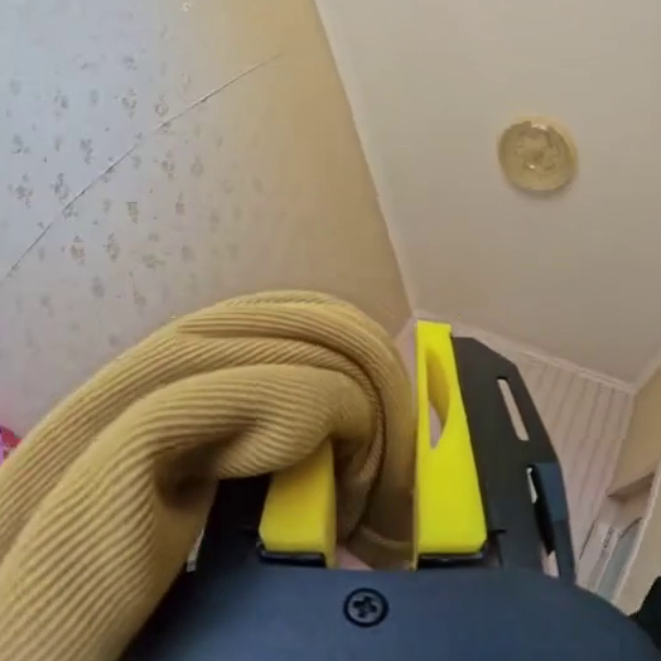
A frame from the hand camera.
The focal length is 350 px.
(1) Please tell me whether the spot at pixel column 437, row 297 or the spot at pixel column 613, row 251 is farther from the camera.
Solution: the spot at pixel column 437, row 297
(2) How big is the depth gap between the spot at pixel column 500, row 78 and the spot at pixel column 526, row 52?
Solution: around 0.15 m
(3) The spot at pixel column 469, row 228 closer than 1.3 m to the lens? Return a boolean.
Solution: false
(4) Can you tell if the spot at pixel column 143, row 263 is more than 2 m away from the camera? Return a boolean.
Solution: false
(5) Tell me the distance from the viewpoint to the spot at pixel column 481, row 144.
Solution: around 1.38 m
